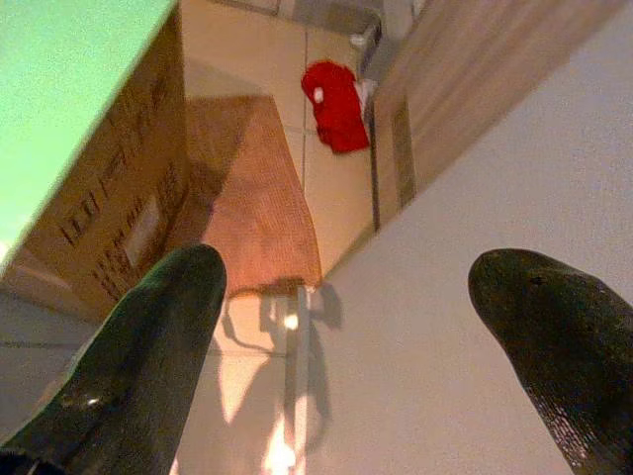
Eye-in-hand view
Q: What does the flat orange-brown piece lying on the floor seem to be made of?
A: It seems to be made of woven fabric.
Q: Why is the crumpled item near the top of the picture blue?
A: It isn't blue; the crumpled item near the top is red.
Q: I want to know how far point (175, 183) is from the camera. Report lengths in inches. Just the number.
A: 27.6
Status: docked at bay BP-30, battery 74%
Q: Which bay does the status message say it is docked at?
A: BP-30
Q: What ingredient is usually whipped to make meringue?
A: Egg whites
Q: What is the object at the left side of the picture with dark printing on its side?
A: A cardboard box
Q: How much distance separates the camera from the brown mat seen at (247, 198) (inches)? Just the number.
A: 34.2
